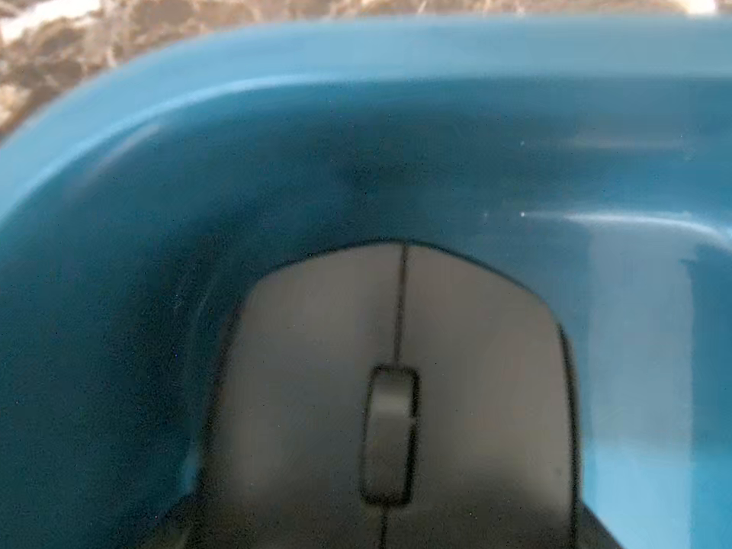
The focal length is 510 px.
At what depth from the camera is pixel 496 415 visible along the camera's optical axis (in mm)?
81

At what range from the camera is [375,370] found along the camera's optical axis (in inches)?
3.19

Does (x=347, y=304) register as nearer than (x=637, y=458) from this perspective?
Yes

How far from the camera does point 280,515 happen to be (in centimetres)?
8.1

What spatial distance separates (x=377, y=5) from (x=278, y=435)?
0.281 feet

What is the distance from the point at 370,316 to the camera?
82 millimetres

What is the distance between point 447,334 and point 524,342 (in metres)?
0.012

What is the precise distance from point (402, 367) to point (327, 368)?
0.039 ft

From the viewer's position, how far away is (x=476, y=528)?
7.9 centimetres

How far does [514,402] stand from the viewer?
81 millimetres

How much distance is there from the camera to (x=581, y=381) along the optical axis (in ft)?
0.361

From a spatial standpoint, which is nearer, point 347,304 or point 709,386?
point 347,304

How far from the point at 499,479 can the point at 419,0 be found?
0.299ft

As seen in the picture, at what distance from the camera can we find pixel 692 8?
10.7 centimetres

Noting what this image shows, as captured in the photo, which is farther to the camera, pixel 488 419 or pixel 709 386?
pixel 709 386

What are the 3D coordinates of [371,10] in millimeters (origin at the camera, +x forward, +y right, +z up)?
(111, 1, 55)

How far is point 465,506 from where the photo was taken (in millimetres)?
79

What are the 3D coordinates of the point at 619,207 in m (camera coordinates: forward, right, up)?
(0.103, 0.052, 0.013)

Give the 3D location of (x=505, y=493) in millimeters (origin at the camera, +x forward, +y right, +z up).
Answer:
(79, 21, -30)

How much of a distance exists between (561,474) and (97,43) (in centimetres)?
12.5
